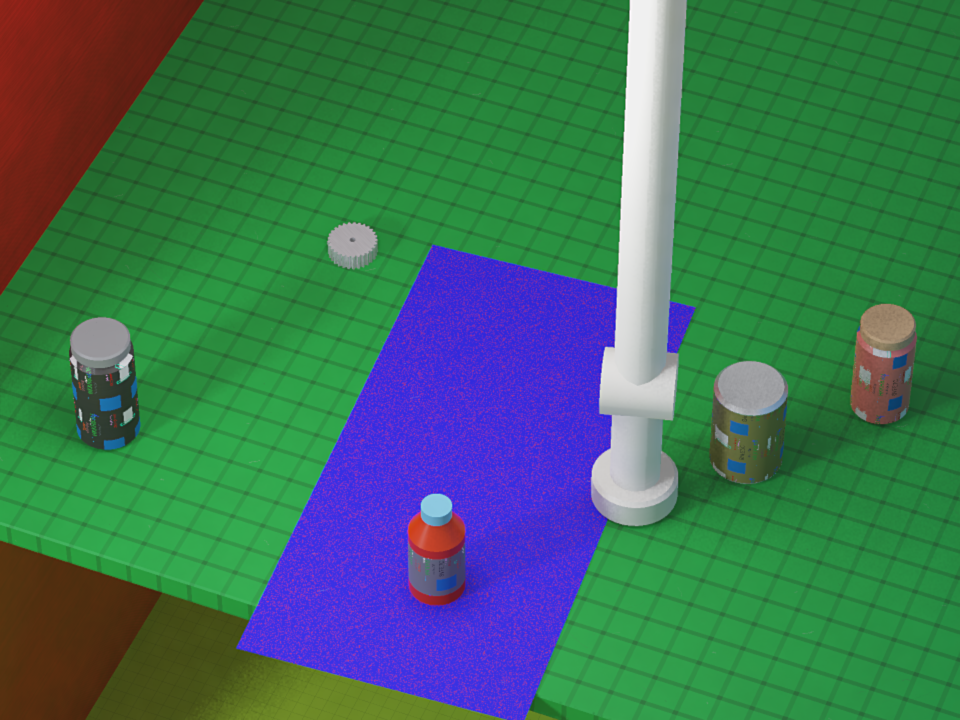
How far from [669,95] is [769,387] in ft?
1.470

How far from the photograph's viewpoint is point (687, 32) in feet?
14.752

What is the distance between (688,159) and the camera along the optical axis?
4354mm

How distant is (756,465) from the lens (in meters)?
4.003

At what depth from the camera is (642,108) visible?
363.7 centimetres

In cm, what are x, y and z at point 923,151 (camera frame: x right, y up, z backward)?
(48.5, 22.8, -436.3)

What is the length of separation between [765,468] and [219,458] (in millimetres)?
553

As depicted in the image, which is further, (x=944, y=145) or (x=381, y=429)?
(x=944, y=145)

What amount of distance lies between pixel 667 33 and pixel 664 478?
1.897 ft

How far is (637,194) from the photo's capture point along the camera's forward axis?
12.157 ft

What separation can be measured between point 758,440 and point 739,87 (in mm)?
597

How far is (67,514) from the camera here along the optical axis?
13.114 feet

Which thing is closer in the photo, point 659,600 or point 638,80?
point 638,80

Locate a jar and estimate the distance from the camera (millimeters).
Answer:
[104, 383], 3979 millimeters

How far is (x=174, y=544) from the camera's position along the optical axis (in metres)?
3.970

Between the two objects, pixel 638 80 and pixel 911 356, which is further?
pixel 911 356

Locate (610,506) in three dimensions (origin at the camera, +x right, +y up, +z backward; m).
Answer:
(0.130, -0.146, -3.973)

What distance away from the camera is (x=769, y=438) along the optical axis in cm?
398.0

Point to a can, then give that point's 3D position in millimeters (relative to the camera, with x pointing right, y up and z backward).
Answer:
(748, 422), at (266, -62, -3955)
